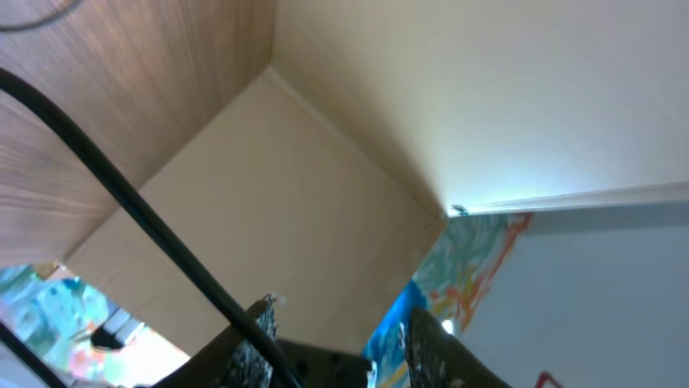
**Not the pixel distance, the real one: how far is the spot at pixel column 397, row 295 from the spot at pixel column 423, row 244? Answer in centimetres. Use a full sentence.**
The direct distance between the spot at pixel column 397, row 295 and the spot at pixel column 423, row 244 works out to 17.9 cm.

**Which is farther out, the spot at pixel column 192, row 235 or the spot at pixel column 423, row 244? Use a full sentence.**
Of the spot at pixel column 192, row 235 and the spot at pixel column 423, row 244, the more remote from the camera is the spot at pixel column 423, row 244.

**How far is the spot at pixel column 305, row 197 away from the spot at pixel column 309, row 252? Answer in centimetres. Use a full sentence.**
The straight-line distance between the spot at pixel column 305, row 197 and the spot at pixel column 309, row 252 is 16.1 cm.

